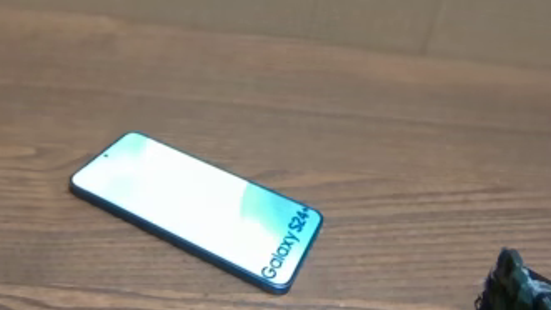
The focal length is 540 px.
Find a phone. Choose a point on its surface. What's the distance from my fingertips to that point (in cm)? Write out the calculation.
Where the fingertips would meet: pixel (229, 289), depth ≈ 9.5 cm
Phone: pixel (238, 224), depth ≈ 34.2 cm
Forward = object depth - fingertip depth = 34.2 - 9.5 = 24.7 cm
Right of the fingertips ≈ 0.4 cm
Down from the fingertips ≈ 4.6 cm
Distance = sqrt(forward^2 + right^2 + down^2) = sqrt(24.7^2 + 0.4^2 + 4.6^2) = 25.1 cm
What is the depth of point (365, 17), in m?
0.637
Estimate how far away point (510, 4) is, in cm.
64.2
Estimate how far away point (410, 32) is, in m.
0.651
